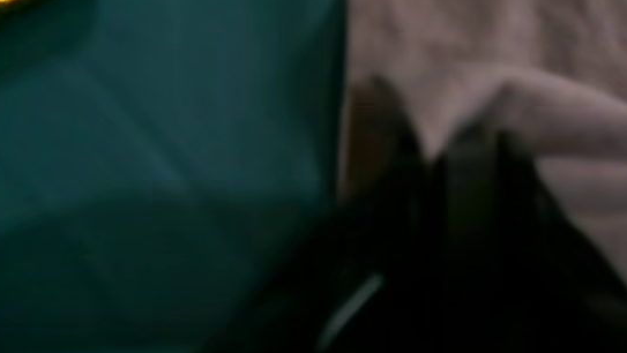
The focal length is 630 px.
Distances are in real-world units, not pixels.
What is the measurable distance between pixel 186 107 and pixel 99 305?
5.4 centimetres

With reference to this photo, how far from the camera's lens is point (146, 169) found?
0.175 meters

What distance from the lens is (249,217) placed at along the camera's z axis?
0.168 meters

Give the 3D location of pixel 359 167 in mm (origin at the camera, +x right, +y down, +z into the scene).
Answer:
(13, -2, 167)

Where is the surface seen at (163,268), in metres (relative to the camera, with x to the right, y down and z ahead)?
(-0.036, 0.023, 0.166)

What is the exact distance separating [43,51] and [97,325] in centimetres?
7.4

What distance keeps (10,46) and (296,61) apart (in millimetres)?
73

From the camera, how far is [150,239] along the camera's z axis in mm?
169

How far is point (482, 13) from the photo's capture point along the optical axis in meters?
0.178

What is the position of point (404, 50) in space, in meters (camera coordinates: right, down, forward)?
(0.026, -0.035, 0.175)

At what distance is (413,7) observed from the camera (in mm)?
180

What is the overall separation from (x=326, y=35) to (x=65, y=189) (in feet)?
0.255

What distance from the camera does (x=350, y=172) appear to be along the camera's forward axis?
167mm

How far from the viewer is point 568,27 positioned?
0.577 ft

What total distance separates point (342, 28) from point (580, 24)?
0.226ft

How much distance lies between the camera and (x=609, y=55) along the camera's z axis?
0.172m

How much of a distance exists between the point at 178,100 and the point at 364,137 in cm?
5.0

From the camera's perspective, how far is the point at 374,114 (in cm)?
17.0
